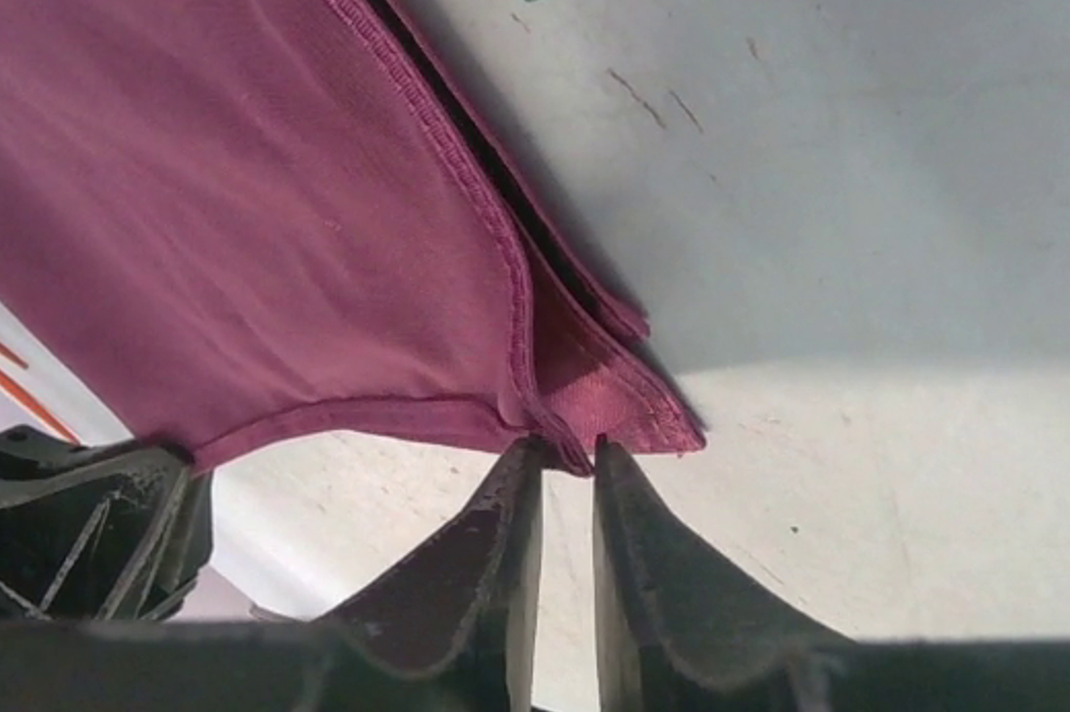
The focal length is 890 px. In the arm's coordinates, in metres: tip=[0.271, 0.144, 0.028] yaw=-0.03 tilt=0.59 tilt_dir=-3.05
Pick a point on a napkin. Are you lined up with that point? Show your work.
Napkin: at (149, 130)
Spot straight below the gripper: (611, 397)
Gap right in the picture ≈ -0.108 m
Gap up in the picture ≈ 0.012 m
Picture right, in the arm's axes = (cos(yaw), sin(yaw)) = (cos(-0.03), sin(-0.03)) = (1.000, -0.030)
Picture up, in the arm's axes = (-sin(yaw), cos(yaw)) = (0.030, 1.000)
Move = gap right × picture right + gap up × picture up = -0.108 × (1.000, -0.030) + 0.012 × (0.030, 1.000) = (-0.108, 0.015) m
Goal = tip + move = (0.271, 0.144) + (-0.108, 0.015) = (0.163, 0.159) m
Length of the move = √((-0.108)² + 0.015²) = 0.109 m
Lined up (within 0.02 m)? 0.109 ≥ 0.02, so no
